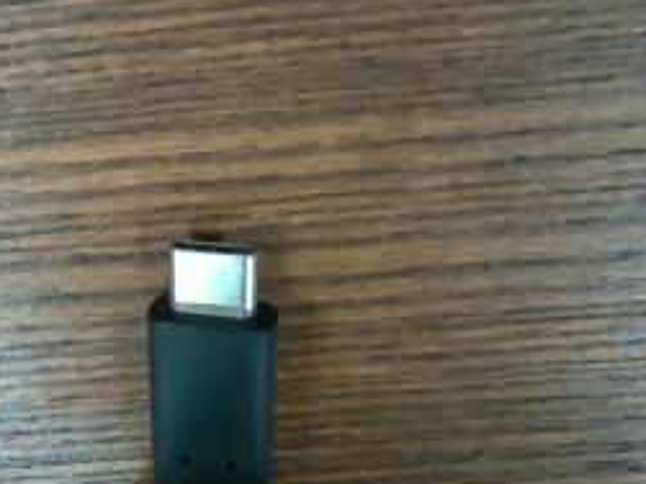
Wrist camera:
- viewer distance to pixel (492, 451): 9.1 cm
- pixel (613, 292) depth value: 8.5 cm
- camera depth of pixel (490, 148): 7.8 cm
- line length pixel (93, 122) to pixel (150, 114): 0.5 cm
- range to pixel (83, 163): 7.5 cm
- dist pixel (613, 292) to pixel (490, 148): 2.0 cm
